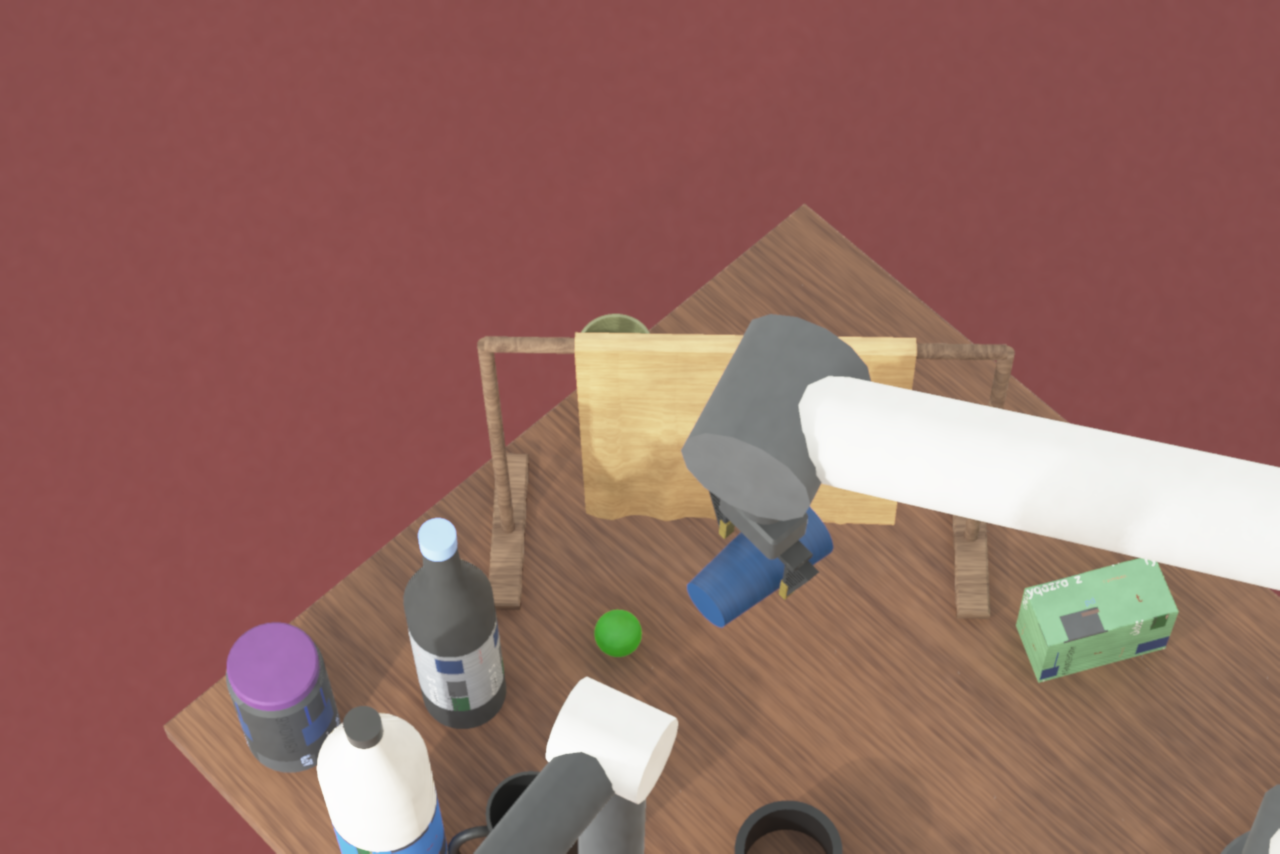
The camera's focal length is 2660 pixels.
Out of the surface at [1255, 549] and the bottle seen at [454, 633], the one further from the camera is the bottle seen at [454, 633].
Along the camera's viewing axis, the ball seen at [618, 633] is 2.38 meters out.
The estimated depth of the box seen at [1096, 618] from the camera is 2.34 meters.
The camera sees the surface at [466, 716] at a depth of 2.36 meters.
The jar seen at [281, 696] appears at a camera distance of 2.24 meters.
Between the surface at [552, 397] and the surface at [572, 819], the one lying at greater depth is the surface at [552, 397].
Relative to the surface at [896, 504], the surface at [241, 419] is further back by 1.16 meters.
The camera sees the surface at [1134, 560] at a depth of 2.37 meters.
